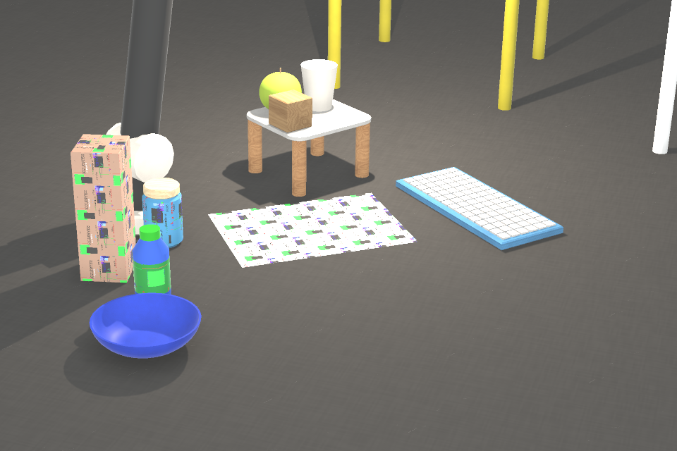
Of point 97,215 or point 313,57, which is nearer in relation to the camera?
point 97,215

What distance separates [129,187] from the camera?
1885mm

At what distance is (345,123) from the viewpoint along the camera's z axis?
2213 mm

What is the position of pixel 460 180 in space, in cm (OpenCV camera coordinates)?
(21.8, -8.0, 223.1)

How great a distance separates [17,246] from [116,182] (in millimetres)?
278

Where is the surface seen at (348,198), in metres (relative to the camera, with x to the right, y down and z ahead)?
(0.018, -0.048, 2.194)

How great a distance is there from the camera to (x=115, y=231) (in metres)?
1.857

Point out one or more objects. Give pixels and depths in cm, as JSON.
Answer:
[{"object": "box", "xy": [104, 207], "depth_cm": 184.2}, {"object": "keyboard", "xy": [479, 208], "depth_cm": 212.5}]

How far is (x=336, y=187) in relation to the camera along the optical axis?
223.7 centimetres

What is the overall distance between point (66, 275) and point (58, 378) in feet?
0.976

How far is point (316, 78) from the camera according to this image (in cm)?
223.3

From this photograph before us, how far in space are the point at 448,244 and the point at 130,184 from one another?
1.707 ft

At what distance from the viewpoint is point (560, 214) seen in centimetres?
214.6

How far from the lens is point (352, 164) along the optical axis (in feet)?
7.669

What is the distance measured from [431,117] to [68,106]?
0.753 metres

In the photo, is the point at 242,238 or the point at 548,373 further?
the point at 242,238

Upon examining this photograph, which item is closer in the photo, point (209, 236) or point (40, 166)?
point (209, 236)

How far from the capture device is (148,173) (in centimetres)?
201.1
